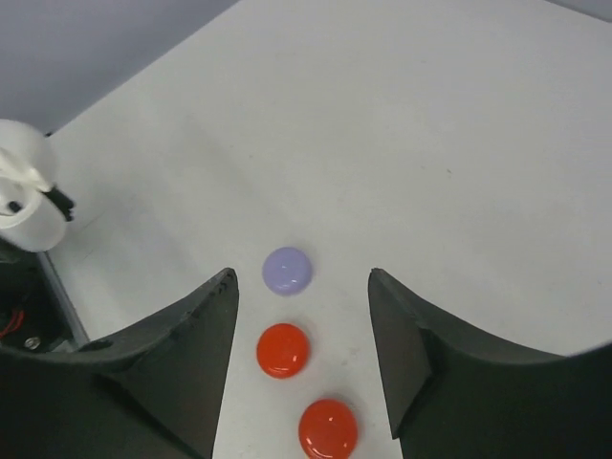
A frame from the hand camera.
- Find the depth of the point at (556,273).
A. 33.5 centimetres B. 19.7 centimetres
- A
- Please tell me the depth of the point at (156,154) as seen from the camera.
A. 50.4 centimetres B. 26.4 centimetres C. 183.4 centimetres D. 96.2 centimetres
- A
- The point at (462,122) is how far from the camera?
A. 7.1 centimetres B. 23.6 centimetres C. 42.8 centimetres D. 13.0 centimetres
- C
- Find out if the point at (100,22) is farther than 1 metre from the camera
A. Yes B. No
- B
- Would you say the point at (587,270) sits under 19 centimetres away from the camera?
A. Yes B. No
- B
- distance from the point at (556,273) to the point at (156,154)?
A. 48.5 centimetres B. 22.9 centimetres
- A
